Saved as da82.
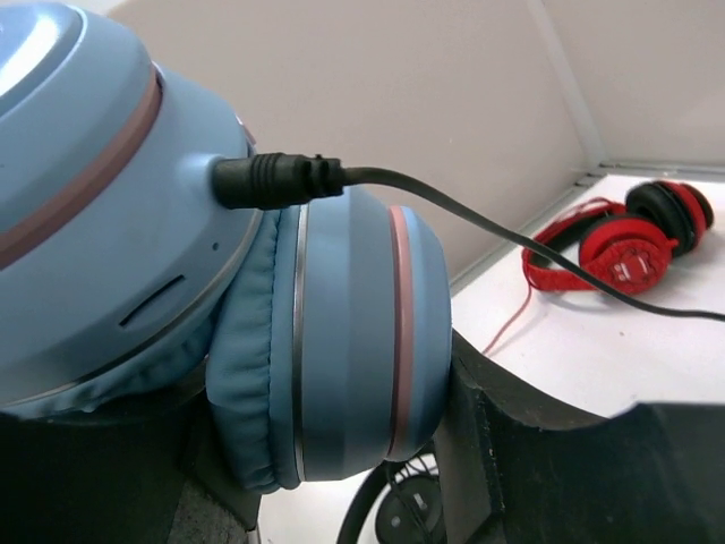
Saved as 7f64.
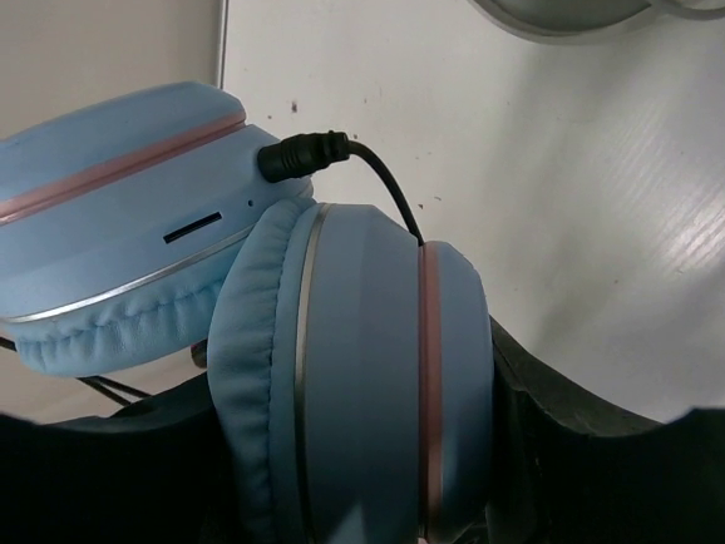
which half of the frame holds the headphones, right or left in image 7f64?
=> left
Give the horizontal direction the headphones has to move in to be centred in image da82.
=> left
